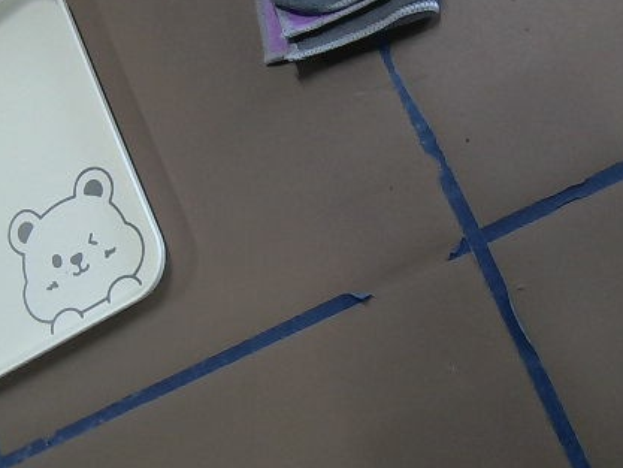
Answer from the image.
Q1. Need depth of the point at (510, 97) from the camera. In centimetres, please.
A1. 41.2 cm

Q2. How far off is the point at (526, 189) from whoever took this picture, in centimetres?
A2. 40.4 cm

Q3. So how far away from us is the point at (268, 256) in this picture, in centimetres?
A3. 46.0 cm

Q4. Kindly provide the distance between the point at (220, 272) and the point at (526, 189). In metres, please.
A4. 0.207 m

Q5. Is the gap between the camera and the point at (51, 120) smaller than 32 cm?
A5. No

